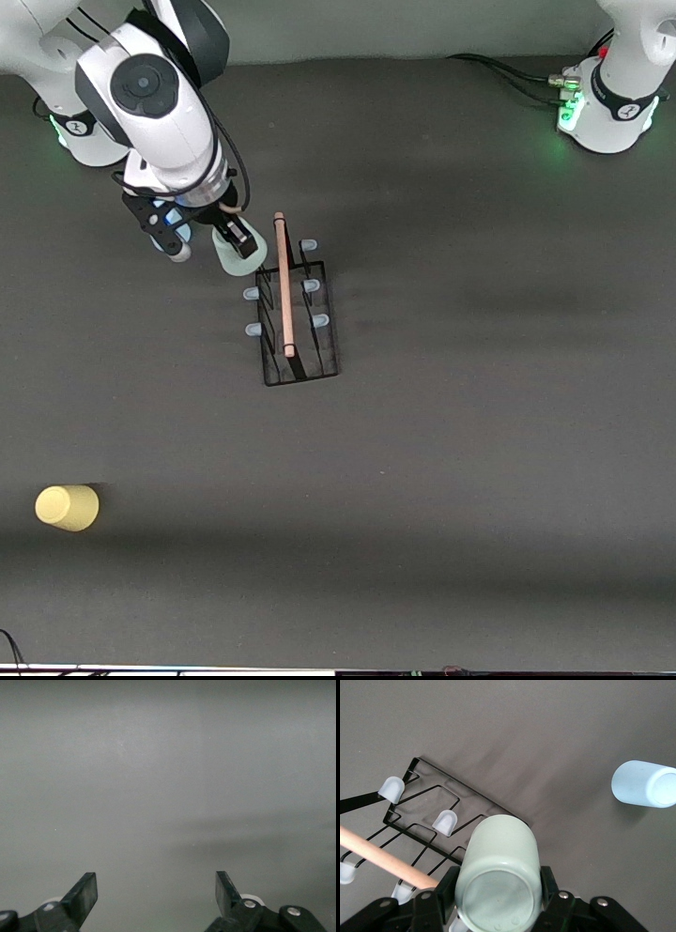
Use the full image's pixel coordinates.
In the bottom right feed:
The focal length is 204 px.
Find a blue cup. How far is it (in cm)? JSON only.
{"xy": [645, 783], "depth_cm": 28.3}
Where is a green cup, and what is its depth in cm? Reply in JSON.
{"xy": [500, 876], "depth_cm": 12.4}
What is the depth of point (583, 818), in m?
0.370
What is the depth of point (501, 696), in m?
0.325
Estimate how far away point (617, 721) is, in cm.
33.8
